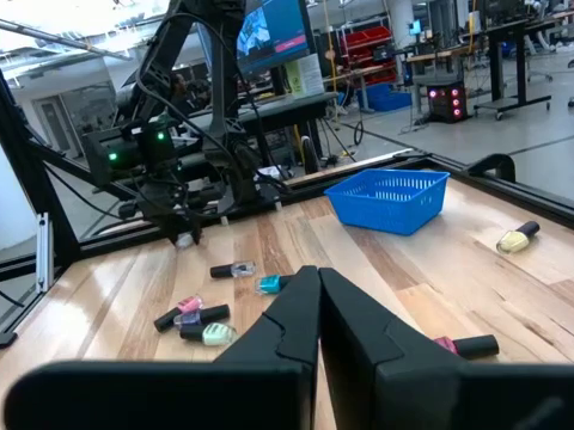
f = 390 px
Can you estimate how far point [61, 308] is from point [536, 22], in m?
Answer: 4.563
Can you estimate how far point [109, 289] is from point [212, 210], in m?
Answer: 0.251
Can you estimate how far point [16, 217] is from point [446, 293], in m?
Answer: 4.345
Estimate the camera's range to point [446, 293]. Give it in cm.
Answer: 39.1
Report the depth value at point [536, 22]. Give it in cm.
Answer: 366.8
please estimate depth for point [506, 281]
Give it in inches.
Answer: 15.3
